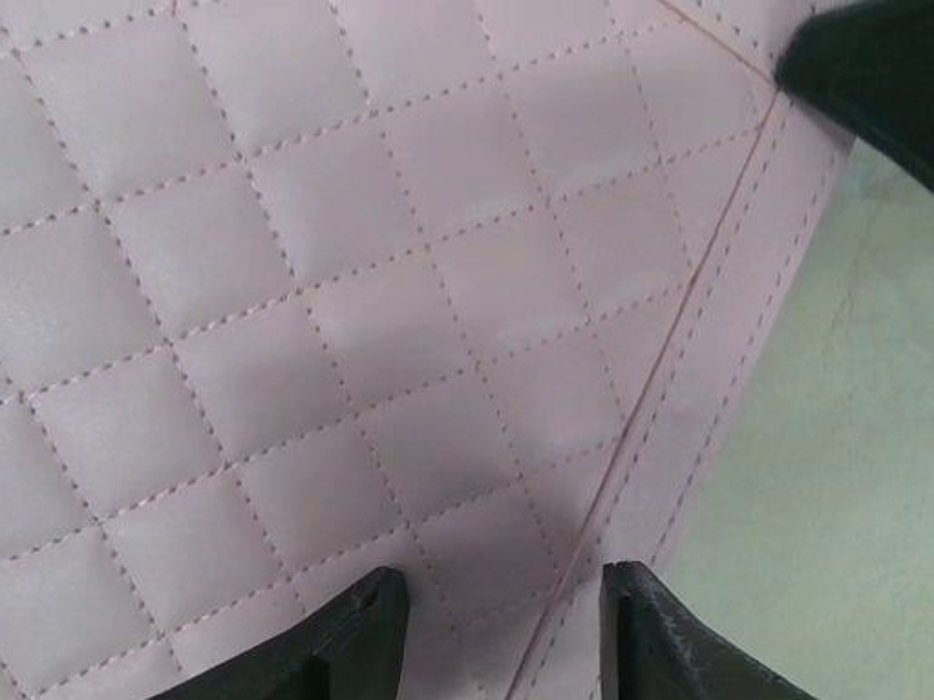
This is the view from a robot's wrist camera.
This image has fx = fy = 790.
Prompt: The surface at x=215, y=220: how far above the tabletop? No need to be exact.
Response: 10 cm

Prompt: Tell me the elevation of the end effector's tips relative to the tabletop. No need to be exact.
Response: 11 cm

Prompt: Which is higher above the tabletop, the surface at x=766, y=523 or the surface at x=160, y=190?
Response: The surface at x=160, y=190

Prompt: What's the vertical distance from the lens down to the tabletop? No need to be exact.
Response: 24 cm

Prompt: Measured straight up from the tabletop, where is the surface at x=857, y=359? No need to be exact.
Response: 0 cm

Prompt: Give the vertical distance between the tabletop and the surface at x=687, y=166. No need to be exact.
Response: 10 cm

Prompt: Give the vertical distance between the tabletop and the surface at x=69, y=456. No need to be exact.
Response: 10 cm

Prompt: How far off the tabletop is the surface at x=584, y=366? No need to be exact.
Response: 10 cm

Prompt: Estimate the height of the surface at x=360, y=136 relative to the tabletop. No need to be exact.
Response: 10 cm

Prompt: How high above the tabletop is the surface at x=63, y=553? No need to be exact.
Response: 10 cm

